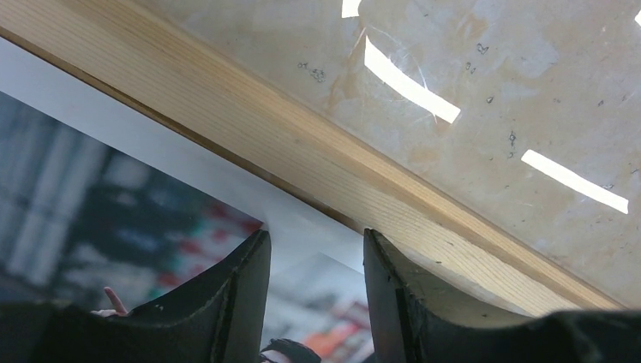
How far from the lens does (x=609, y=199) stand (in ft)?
0.53

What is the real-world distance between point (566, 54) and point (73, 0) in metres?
0.16

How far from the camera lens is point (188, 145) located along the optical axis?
0.13m

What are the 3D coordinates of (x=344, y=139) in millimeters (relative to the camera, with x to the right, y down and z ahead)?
(9, -15, 137)

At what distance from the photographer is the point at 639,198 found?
16.2 centimetres

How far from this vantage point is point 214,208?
14.4cm

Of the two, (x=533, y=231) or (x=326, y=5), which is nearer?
(x=326, y=5)

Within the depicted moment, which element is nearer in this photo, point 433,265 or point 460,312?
point 460,312

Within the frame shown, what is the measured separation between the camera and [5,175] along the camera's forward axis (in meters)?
0.13

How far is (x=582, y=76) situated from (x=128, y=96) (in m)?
0.16

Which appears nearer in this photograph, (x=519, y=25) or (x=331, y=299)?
(x=519, y=25)

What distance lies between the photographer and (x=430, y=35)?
0.405ft

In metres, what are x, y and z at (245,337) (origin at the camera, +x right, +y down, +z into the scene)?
(-0.019, 0.040, 0.094)

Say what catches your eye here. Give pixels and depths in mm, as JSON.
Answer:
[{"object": "wooden rail", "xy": [290, 129], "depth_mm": 123}]

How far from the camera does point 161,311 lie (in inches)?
2.66

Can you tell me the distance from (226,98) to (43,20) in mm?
53

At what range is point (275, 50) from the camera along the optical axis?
0.401ft

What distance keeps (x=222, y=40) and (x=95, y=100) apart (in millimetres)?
46
